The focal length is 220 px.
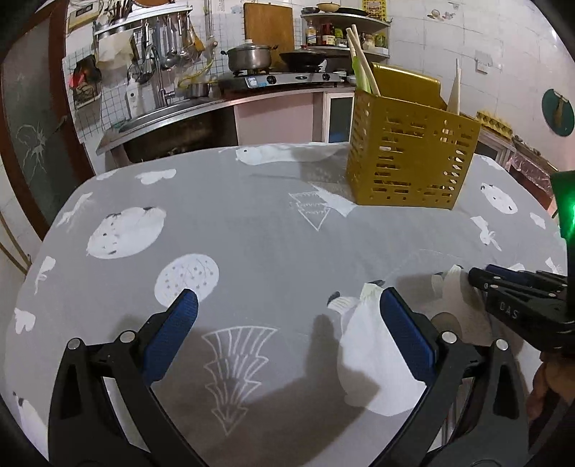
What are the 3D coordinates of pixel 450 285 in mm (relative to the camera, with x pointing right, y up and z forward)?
(151, -53, 160)

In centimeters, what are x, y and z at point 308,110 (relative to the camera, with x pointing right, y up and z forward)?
(12.3, 70.8, 119.6)

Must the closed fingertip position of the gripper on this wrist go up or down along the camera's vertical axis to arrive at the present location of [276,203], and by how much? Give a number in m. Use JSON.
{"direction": "up", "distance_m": 0.064}

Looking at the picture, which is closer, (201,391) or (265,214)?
(201,391)

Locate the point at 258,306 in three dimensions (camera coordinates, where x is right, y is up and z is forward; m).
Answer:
(-0.022, -0.058, 0.160)

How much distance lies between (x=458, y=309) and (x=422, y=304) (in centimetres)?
4.0

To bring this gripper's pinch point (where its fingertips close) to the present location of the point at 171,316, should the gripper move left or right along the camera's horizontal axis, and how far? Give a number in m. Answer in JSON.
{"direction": "left", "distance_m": 0.050}

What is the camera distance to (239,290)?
0.557 feet

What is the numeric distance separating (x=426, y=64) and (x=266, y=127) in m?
1.444

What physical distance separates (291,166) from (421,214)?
7.46 inches

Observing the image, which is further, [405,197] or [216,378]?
[405,197]

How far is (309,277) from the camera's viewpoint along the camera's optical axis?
0.589ft

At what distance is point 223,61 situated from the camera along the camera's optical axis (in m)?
1.122

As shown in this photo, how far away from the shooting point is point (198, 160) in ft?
1.111

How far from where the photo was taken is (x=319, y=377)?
11.9 cm

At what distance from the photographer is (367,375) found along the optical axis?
0.381ft

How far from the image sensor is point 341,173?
11.88 inches

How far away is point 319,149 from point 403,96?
16.3 cm

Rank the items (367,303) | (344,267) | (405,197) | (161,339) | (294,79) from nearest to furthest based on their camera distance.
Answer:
(161,339), (367,303), (344,267), (405,197), (294,79)

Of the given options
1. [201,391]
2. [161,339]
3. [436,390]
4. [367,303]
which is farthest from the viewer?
[367,303]

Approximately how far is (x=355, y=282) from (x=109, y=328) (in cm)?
21.7

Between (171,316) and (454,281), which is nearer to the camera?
(171,316)

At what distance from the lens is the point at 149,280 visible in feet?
0.563

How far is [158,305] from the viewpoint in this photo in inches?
6.08

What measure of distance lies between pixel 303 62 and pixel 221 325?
4.888ft

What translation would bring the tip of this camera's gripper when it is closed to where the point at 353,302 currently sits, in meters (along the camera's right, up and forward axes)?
(0.051, -0.022, 0.030)

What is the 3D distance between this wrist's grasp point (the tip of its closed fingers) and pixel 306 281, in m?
0.049
